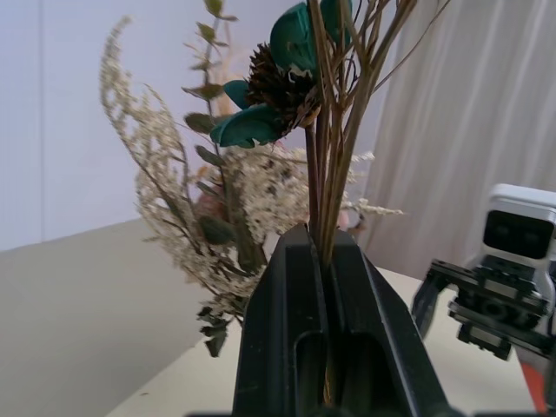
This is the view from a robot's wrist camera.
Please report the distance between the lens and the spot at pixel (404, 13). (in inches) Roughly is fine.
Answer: approximately 3 inches
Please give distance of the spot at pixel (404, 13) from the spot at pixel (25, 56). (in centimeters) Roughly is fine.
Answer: approximately 66 centimeters
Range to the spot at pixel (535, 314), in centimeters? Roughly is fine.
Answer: approximately 23 centimeters
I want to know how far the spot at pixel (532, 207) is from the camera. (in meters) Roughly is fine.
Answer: approximately 0.22 meters
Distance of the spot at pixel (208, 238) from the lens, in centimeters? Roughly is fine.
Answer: approximately 18 centimeters
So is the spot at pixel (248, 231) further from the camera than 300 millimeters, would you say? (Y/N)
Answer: N
